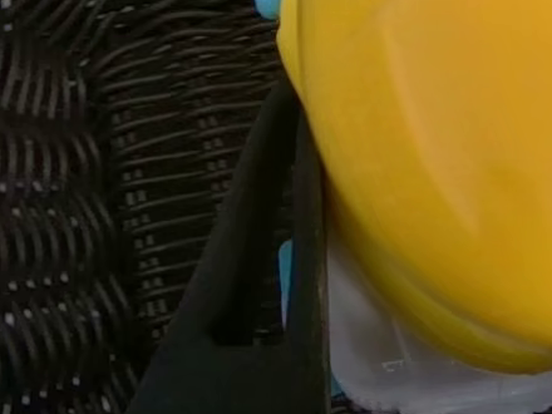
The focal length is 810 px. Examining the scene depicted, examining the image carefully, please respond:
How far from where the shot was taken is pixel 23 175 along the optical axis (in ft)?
0.618

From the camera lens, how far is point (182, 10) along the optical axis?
8.78 inches

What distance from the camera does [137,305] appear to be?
0.213 meters

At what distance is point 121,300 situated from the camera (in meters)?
0.210

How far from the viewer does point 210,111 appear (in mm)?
219

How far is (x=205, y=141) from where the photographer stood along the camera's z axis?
0.218 m

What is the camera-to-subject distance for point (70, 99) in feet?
0.700

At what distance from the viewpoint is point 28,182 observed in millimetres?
189

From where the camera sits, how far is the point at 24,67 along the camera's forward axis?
19.7cm
